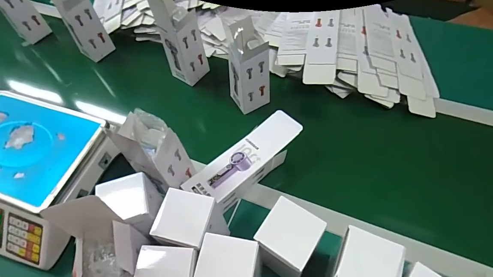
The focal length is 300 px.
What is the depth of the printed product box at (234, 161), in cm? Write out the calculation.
Edges: (205, 195), (298, 122)
Physical size ≈ 23.1 cm
Apparent size = √((298 − 205)² + (195 − 122)²) = 118 px
Distance = focal length × physical size / apparent size = 300 × 23.1 / 118 = 58.7 cm
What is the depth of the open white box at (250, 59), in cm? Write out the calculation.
Edges: (247, 15), (254, 110)
Physical size ≈ 20.6 cm
Apparent size = √((254 − 247)² + (110 − 15)²) = 95 px
Distance = focal length × physical size / apparent size = 300 × 20.6 / 95 = 65.1 cm
